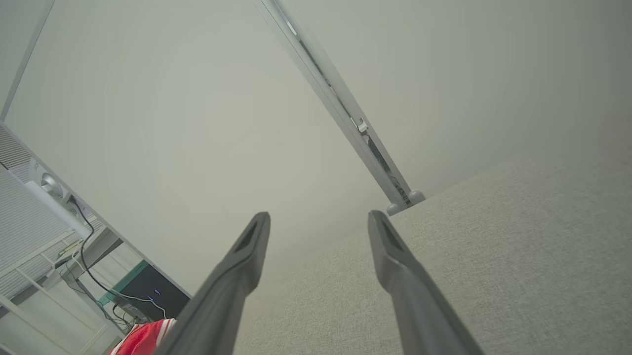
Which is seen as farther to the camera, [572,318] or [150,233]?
[150,233]

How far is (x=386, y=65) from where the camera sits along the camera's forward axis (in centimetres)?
57.0

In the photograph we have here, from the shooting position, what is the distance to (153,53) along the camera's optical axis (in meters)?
0.63

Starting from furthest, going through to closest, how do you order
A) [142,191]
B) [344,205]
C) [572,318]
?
[142,191]
[344,205]
[572,318]

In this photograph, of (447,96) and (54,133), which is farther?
(54,133)

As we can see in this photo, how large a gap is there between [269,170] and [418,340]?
0.70 metres

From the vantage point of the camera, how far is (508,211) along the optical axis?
0.28 meters

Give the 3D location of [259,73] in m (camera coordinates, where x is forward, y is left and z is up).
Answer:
(0.622, 0.146, 0.318)

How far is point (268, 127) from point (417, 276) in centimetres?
66.4

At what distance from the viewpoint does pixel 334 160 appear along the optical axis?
69.0cm

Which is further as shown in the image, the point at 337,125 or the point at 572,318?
the point at 337,125

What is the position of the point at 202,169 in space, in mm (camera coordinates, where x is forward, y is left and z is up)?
(772, 362, 88)

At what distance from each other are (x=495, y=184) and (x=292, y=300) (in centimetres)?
35.2

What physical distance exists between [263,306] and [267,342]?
0.10 m

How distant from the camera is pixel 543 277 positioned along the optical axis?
0.20 meters

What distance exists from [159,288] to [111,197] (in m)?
0.87

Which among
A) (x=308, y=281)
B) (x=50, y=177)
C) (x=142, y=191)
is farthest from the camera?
(x=50, y=177)

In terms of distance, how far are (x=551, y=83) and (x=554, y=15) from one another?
5.39 inches

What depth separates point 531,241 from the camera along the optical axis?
0.23 m

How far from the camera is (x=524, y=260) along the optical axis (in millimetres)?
219

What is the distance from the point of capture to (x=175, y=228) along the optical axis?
0.90m

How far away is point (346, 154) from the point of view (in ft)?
2.22

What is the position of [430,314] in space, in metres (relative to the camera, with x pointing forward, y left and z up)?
(0.064, -0.031, -0.031)
